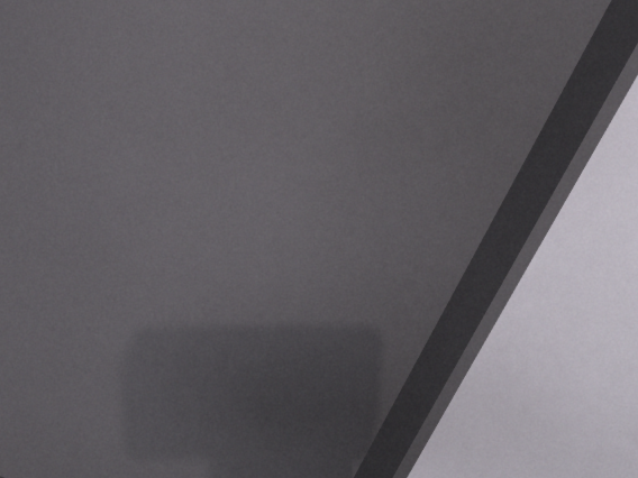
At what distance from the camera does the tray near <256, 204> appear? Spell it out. One hundred thirty-five millimetres.
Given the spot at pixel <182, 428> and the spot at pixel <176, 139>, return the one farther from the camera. The spot at pixel <182, 428>.
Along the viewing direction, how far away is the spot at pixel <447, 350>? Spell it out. One hundred twenty-six millimetres.
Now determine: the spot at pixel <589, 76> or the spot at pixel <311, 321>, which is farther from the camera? The spot at pixel <311, 321>.
